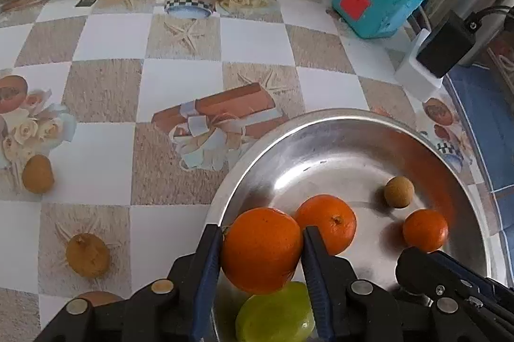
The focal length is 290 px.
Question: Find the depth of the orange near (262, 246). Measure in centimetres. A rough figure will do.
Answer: 10 cm.

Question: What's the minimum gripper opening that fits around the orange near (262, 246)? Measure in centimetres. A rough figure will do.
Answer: 3 cm.

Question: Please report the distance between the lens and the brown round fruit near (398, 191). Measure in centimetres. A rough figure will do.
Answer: 20 cm.

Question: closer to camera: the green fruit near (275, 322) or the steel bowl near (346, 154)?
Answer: The green fruit.

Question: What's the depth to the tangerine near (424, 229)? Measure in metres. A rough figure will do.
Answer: 0.18 m.

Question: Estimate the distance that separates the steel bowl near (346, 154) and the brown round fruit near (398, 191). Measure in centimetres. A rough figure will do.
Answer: 5 cm.

